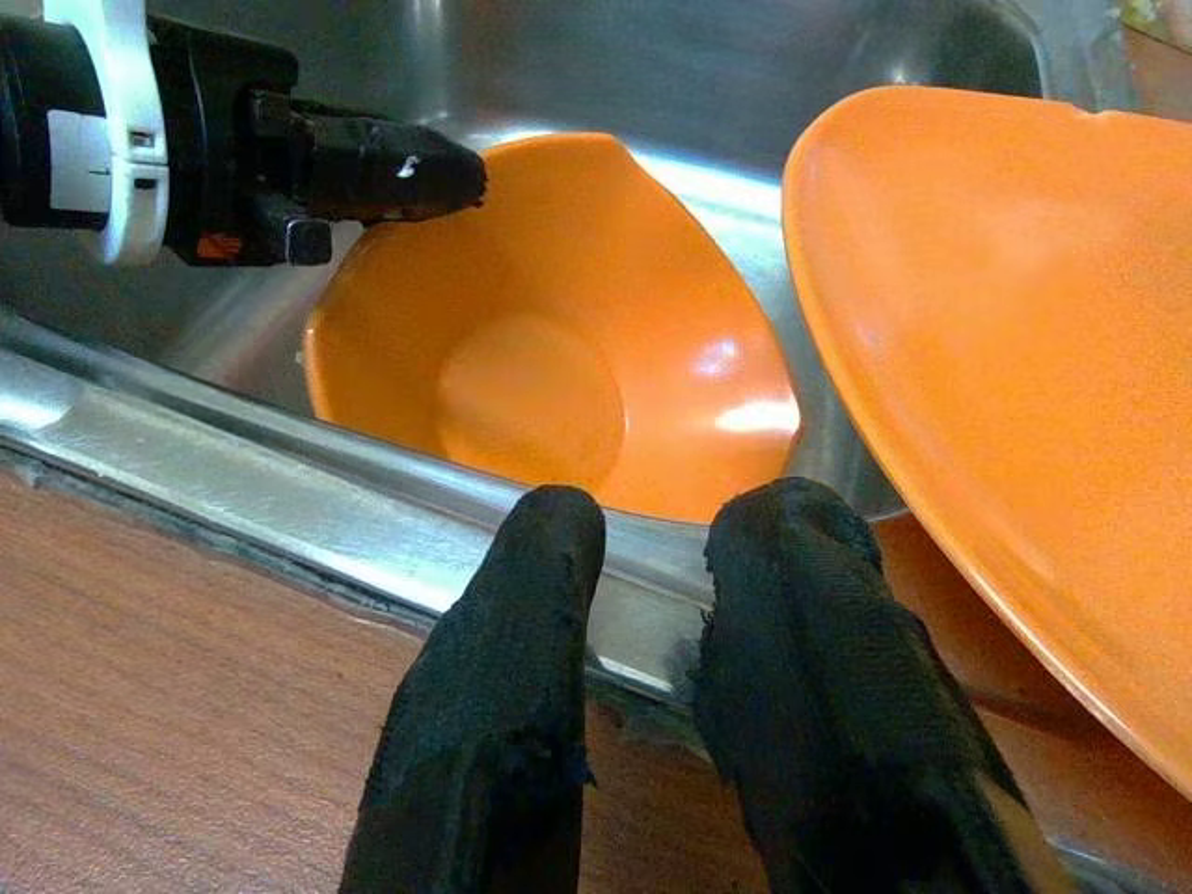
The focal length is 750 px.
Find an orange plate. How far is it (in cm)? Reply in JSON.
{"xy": [555, 334], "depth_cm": 33.2}
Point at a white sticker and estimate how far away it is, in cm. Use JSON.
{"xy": [81, 157], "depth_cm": 17.5}
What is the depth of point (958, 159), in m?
0.192
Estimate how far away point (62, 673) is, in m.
0.120
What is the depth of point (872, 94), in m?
0.197
